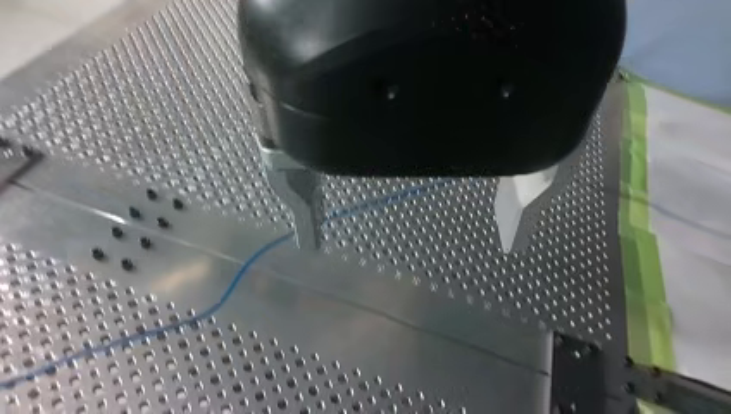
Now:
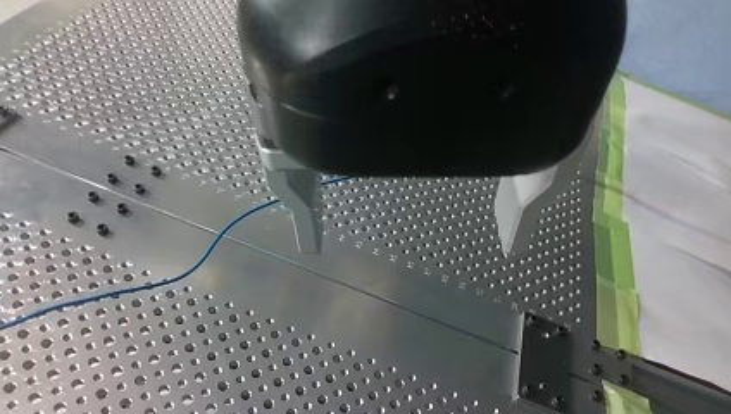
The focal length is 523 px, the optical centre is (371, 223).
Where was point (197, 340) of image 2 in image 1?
[222, 372]
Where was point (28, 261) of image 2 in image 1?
[55, 299]
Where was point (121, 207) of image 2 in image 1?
[144, 241]
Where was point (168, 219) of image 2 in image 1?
[190, 251]
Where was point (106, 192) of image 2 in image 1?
[128, 226]
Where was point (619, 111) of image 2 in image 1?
[640, 119]
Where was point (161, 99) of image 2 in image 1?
[180, 131]
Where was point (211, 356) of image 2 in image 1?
[236, 387]
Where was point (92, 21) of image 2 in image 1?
[111, 57]
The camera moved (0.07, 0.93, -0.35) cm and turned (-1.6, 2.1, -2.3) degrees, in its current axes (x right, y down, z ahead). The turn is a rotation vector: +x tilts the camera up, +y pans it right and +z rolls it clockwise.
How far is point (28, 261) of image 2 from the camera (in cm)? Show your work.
Same point in image 1: (55, 299)
Lens distortion: small
Corrected for the turn = (55, 299) rotated by (1.6, -2.1, 2.3) degrees = (27, 272)
Shift in y = 272 - 261 = 11 px
Pixels from centre = 272 - 223 = 49 px
Depth = (focal length * move down - pixels from centre * move ahead) / shift = (523 * 0.93 - 49 * (-0.35)) / 11 = (486.39 - (-17.15)) / 11 = 503.54 / 11 = 45.8 cm
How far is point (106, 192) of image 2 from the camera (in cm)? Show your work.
Same point in image 1: (128, 226)
Lens distortion: small
Corrected for the turn = (128, 226) rotated by (1.6, -2.1, 2.3) degrees = (105, 201)
Shift in y = 201 - 192 = 9 px, too small to triangulate
Depth by eye ≈ 52.2 cm
